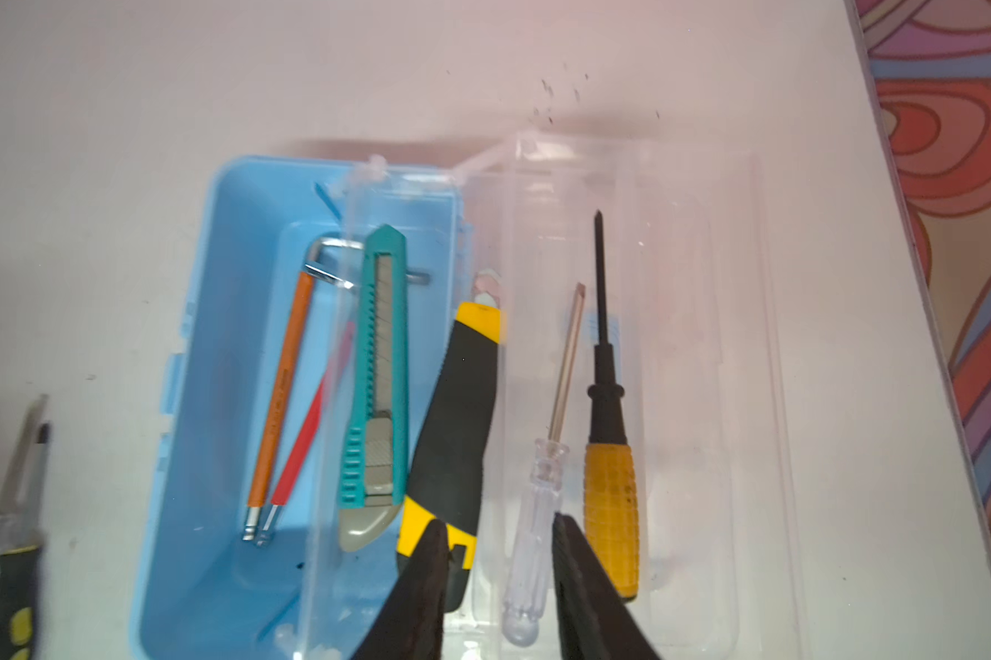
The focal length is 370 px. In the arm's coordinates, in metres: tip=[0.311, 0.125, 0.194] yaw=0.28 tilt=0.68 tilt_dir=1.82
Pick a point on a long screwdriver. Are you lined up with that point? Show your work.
Long screwdriver: at (610, 487)
Going straight down, the gripper lands at: (485, 474)
Gap right in the picture: about 0.051 m
Gap up in the picture: about 0.001 m
Picture right, in the arm's axes = (cos(yaw), sin(yaw)) = (cos(0.28), sin(0.28)) = (0.961, 0.276)
Picture up, in the arm's axes = (-sin(yaw), cos(yaw)) = (-0.276, 0.961)
Move = gap right * picture right + gap up * picture up = 0.051 * (0.961, 0.276) + 0.001 * (-0.276, 0.961) = (0.049, 0.015) m
New position = tip + move = (0.311, 0.125) + (0.049, 0.015) = (0.360, 0.140) m
Distance to move = sqrt(0.049^2 + 0.015^2) = 0.051 m
Lined up (within 0.02 m)? 0.051 >= 0.02, so no
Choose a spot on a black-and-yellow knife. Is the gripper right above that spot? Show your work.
Black-and-yellow knife: at (443, 494)
Going straight down, the gripper lands at: (485, 474)
Gap right in the picture: about -0.020 m
Gap up in the picture: about -0.008 m
Picture right, in the arm's axes = (cos(yaw), sin(yaw)) = (cos(0.28), sin(0.28)) = (0.961, 0.276)
Picture up, in the arm's axes = (-sin(yaw), cos(yaw)) = (-0.276, 0.961)
Move = gap right * picture right + gap up * picture up = -0.020 * (0.961, 0.276) + (-0.008) * (-0.276, 0.961) = (-0.017, -0.013) m
New position = tip + move = (0.311, 0.125) + (-0.017, -0.013) = (0.294, 0.112) m
Distance to move = sqrt((-0.017)^2 + (-0.013)^2) = 0.021 m
Lined up (within 0.02 m)? 0.021 >= 0.02, so no
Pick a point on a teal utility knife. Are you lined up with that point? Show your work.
Teal utility knife: at (376, 438)
Going straight down, the gripper lands at: (485, 474)
Gap right in the picture: about -0.054 m
Gap up in the picture: about 0.018 m
Picture right, in the arm's axes = (cos(yaw), sin(yaw)) = (cos(0.28), sin(0.28)) = (0.961, 0.276)
Picture up, in the arm's axes = (-sin(yaw), cos(yaw)) = (-0.276, 0.961)
Move = gap right * picture right + gap up * picture up = -0.054 * (0.961, 0.276) + 0.018 * (-0.276, 0.961) = (-0.057, 0.002) m
New position = tip + move = (0.311, 0.125) + (-0.057, 0.002) = (0.254, 0.127) m
Distance to move = sqrt((-0.057)^2 + 0.002^2) = 0.057 m
Lined up (within 0.02 m)? 0.057 >= 0.02, so no
